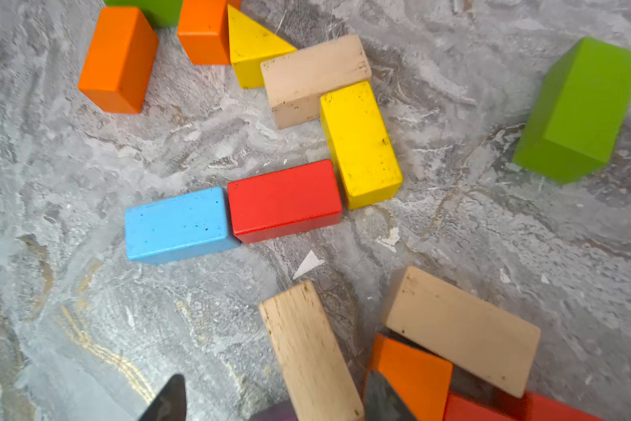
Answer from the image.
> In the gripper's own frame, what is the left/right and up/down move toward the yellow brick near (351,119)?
Right 1.5 in and up 1.8 in.
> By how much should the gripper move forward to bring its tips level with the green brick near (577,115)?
4.0 in.
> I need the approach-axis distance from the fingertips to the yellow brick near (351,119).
4.6 in.
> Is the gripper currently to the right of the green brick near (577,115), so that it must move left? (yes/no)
No.
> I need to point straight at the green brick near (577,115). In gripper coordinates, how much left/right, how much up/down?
Right 5.8 in and up 2.1 in.
